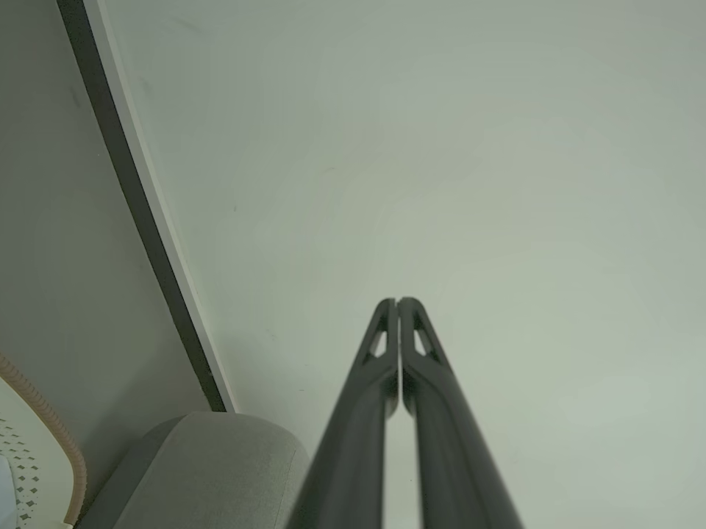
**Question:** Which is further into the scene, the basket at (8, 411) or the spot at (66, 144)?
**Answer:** spot at (66, 144)

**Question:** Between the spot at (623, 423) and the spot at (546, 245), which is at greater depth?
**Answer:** spot at (623, 423)

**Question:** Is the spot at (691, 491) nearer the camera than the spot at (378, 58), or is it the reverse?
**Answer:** spot at (378, 58)

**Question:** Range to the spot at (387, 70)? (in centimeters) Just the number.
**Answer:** 53.5

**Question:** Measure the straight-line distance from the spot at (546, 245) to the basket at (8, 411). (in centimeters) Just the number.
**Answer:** 77.8

